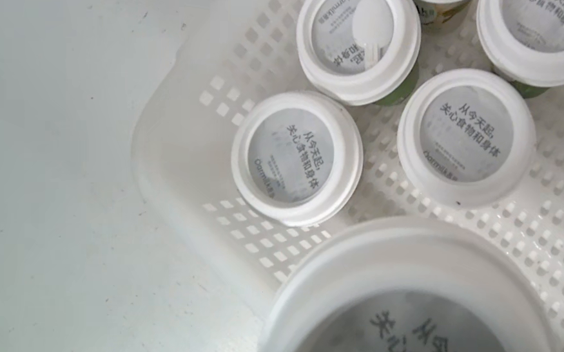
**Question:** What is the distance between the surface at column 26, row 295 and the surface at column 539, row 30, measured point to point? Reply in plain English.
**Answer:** Close to 40 centimetres.

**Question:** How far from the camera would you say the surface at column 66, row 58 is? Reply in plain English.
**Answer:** Approximately 42 centimetres.

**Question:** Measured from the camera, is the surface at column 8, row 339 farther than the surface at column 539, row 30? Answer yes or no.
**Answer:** yes

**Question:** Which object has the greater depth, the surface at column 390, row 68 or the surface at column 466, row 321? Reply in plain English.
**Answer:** The more distant is the surface at column 390, row 68.

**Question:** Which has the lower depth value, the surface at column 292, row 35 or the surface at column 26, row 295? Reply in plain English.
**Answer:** I'd say the surface at column 292, row 35.

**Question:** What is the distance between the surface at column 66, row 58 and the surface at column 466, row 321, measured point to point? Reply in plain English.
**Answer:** Somewhere around 41 centimetres.

